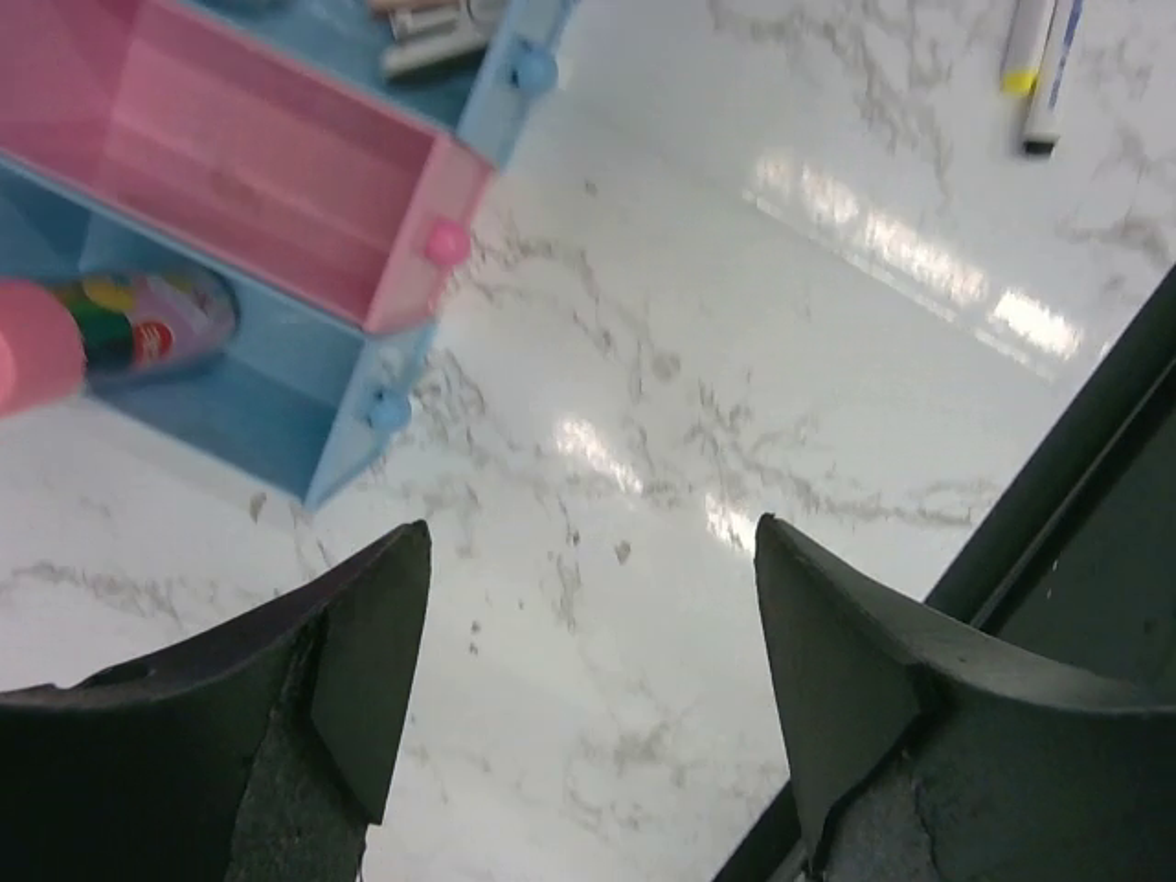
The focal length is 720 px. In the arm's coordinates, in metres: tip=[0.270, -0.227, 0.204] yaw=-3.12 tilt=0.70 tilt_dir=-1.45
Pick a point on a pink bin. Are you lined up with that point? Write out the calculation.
Pink bin: at (157, 111)
Spot straight below the gripper: (633, 407)
Error right in the image ≈ -0.210 m
Error up in the image ≈ 0.135 m
Image right, in the arm's axes = (cos(yaw), sin(yaw)) = (cos(-3.12), sin(-3.12)) = (-1.000, -0.022)
Image up, in the arm's axes = (-sin(yaw), cos(yaw)) = (0.022, -1.000)
Move = error right * image right + error up * image up = -0.210 * (-1.000, -0.022) + 0.135 * (0.022, -1.000) = (0.213, -0.130) m
Goal = tip + move = (0.270, -0.227) + (0.213, -0.130) = (0.483, -0.357) m
Length of the move = sqrt(0.213^2 + (-0.130)^2) = 0.250 m
Lined up (within 0.02 m)? 0.250 >= 0.02, so no
